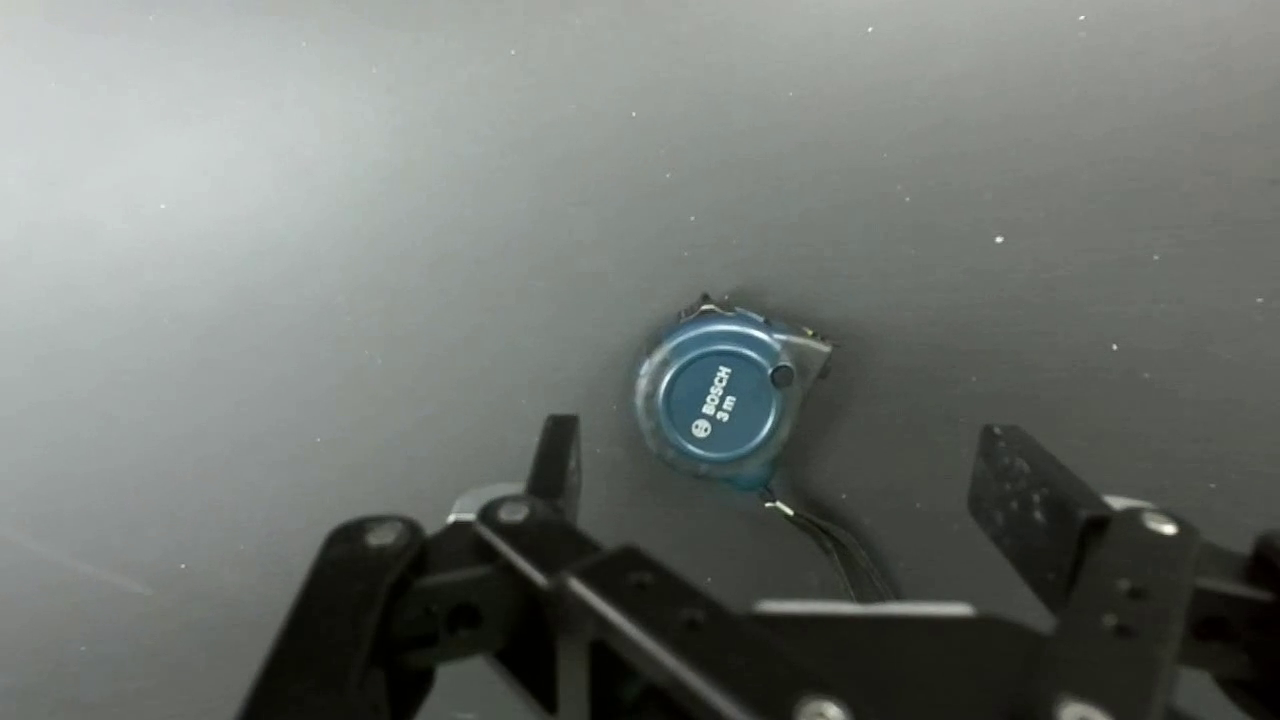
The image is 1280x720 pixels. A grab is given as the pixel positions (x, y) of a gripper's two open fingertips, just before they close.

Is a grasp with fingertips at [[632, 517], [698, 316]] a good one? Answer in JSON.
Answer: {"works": false, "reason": "finger_hits_object"}

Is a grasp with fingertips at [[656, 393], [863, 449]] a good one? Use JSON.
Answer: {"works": false, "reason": "finger_hits_object"}

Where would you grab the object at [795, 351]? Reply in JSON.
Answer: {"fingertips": [[614, 342], [815, 418]]}

